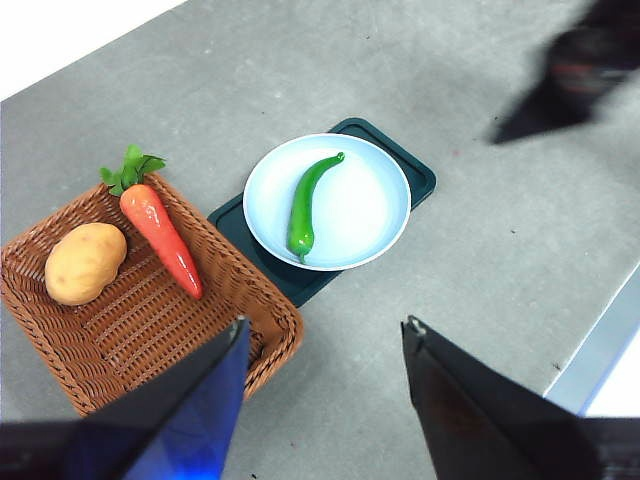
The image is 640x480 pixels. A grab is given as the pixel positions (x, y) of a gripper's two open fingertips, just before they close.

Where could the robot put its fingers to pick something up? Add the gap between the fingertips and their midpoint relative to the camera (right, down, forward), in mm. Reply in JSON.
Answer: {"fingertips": [[284, 205], [321, 205]], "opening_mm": 45, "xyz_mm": [-30, -43, 553]}

